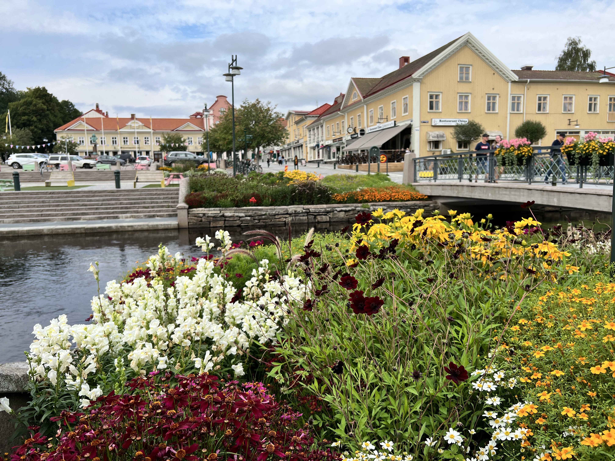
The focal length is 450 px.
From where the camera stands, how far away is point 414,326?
10.7 ft

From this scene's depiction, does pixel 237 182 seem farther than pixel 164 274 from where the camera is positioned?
Yes

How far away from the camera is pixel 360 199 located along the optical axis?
19.4 meters

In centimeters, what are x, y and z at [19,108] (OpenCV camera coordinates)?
(-4970, -2114, 7850)

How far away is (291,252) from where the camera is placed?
14.6 ft

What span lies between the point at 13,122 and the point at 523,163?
87926 millimetres

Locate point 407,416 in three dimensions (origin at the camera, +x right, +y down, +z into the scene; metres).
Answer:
(0.54, 1.00, 2.45)

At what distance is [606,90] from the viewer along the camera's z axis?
3922 cm

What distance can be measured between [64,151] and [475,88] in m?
67.6

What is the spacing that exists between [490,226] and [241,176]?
1613 cm

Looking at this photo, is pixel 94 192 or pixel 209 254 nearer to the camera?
pixel 209 254

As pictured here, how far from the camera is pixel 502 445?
2391 mm

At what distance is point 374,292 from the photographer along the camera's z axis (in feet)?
12.2

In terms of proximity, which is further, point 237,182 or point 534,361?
point 237,182

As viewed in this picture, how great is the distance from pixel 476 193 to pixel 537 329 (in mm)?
14691

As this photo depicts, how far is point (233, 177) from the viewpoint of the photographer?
72.3 ft

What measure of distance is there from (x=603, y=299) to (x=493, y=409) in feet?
3.37

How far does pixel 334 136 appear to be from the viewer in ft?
179

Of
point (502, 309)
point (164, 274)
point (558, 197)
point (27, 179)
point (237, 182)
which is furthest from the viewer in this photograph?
point (27, 179)

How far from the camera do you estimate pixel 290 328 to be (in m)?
3.60

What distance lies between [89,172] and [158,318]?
35166 millimetres

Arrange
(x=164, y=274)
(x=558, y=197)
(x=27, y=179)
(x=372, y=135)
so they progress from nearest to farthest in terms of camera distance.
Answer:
1. (x=164, y=274)
2. (x=558, y=197)
3. (x=27, y=179)
4. (x=372, y=135)

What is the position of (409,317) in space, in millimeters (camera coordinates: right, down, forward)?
(671, 577, 3004)
